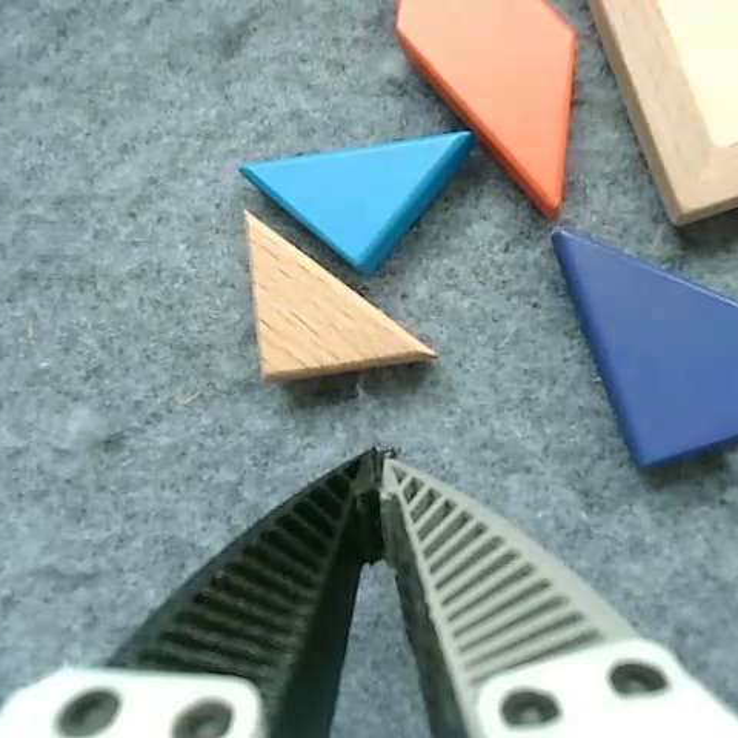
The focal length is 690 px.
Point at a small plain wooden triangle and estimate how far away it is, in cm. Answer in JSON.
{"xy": [320, 329], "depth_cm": 13.4}
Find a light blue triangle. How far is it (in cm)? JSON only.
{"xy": [359, 199], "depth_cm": 13.5}
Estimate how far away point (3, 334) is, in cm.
15.5
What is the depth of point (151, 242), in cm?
15.1
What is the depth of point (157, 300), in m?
0.150
